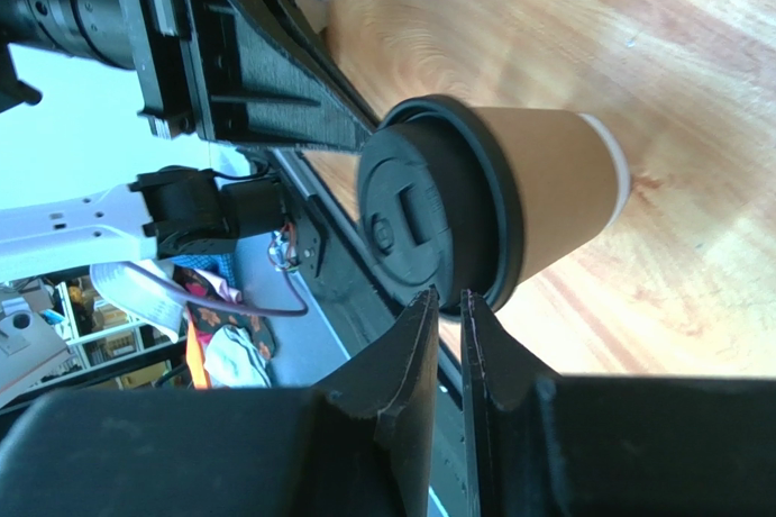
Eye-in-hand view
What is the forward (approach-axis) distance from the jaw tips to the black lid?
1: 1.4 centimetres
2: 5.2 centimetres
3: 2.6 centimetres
3
